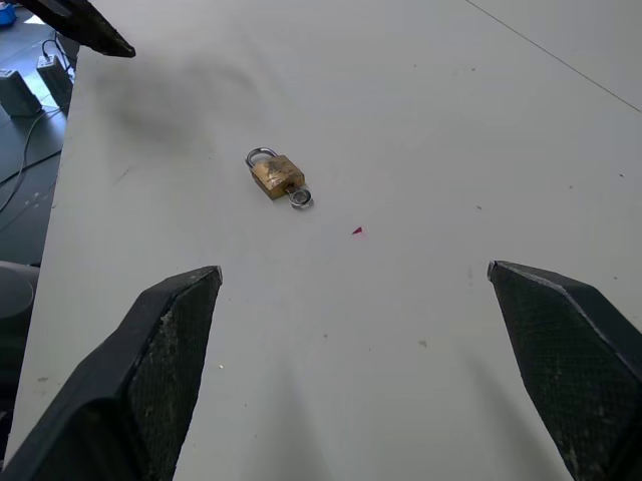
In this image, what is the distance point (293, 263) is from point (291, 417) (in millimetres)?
77

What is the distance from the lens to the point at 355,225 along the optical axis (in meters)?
0.221

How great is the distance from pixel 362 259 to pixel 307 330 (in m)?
0.049

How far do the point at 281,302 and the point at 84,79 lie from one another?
0.958 ft

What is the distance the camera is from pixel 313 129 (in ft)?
0.914

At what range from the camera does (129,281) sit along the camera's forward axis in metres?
0.206

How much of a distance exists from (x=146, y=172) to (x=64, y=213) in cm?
5.4

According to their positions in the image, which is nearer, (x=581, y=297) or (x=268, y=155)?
(x=581, y=297)

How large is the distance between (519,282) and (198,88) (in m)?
0.306

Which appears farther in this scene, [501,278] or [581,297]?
[501,278]

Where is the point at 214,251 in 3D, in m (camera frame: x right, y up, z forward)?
(-0.056, -0.005, 0.214)

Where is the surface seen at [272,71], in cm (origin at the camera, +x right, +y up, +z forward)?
(-3.8, 14.5, 33.6)

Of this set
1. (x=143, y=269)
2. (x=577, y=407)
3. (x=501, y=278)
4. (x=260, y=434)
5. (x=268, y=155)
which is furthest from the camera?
(x=268, y=155)

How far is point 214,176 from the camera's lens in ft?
0.826

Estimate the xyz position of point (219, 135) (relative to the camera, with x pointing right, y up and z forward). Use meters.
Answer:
(-0.069, 0.075, 0.279)

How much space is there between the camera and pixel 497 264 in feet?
0.332

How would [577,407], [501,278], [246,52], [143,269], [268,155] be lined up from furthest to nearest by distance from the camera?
[246,52] → [268,155] → [143,269] → [501,278] → [577,407]

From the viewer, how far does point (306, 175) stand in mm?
249

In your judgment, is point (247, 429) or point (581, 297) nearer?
point (581, 297)

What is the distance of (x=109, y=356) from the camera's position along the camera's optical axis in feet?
0.200

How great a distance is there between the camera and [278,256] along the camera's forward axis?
211 millimetres

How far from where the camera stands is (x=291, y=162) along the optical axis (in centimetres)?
24.1

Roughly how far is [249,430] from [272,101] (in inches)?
9.28
